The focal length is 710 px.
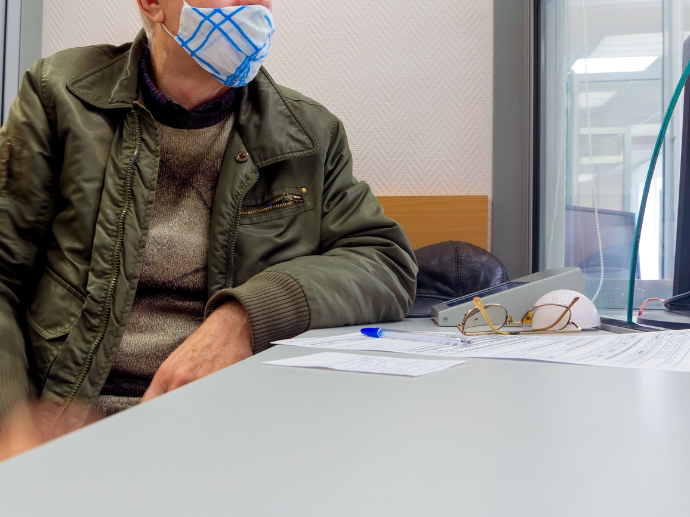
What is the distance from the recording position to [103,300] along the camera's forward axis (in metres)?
0.99

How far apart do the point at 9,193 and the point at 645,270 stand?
33.5 inches

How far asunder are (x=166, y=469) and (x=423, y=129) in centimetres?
141

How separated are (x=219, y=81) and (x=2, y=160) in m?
0.35

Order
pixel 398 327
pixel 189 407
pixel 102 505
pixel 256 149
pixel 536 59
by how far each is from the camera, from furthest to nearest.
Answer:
pixel 536 59 → pixel 256 149 → pixel 398 327 → pixel 189 407 → pixel 102 505

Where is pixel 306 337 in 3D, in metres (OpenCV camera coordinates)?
(-0.04, 0.08, 0.74)

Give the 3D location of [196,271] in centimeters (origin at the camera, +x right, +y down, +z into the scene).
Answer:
(-22, 2, 108)

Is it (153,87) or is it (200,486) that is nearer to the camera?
(200,486)

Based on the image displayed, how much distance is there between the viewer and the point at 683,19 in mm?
817

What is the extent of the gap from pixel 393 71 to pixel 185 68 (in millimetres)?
590

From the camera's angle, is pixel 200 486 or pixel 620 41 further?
pixel 620 41

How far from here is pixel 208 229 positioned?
1.08m

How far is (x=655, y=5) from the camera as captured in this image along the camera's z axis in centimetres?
90

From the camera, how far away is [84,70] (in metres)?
1.09

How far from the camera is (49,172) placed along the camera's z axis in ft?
3.39

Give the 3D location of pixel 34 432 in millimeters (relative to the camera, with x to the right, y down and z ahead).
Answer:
(-313, 174, 740)

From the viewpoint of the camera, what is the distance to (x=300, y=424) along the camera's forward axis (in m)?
0.34

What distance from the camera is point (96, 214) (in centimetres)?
102

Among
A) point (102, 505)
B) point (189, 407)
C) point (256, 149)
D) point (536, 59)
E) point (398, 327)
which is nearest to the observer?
point (102, 505)

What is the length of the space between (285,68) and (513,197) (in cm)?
60

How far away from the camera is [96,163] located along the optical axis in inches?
40.2

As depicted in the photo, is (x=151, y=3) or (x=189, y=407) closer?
(x=189, y=407)

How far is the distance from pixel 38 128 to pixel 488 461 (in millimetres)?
938
